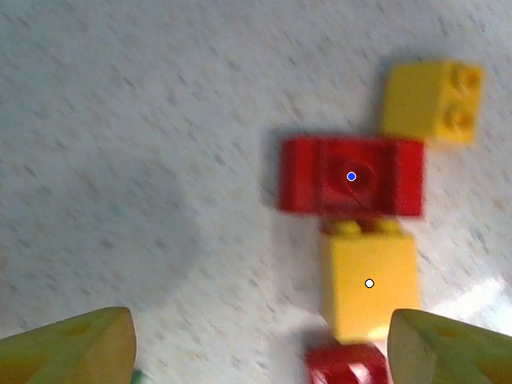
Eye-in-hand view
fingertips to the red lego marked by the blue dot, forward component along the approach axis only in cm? 8.8 cm
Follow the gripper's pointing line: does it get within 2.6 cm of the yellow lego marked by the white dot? No
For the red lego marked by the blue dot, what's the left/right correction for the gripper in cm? Right by 3.7 cm
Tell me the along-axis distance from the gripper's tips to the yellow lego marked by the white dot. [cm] 5.9 cm
